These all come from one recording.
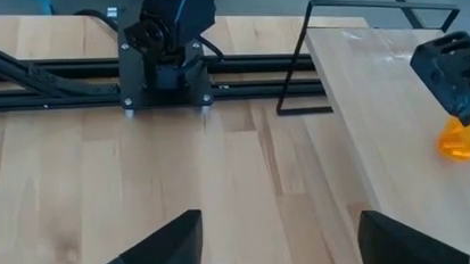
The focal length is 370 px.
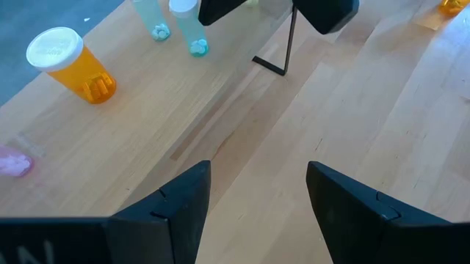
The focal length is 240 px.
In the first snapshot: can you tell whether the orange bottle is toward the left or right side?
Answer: right
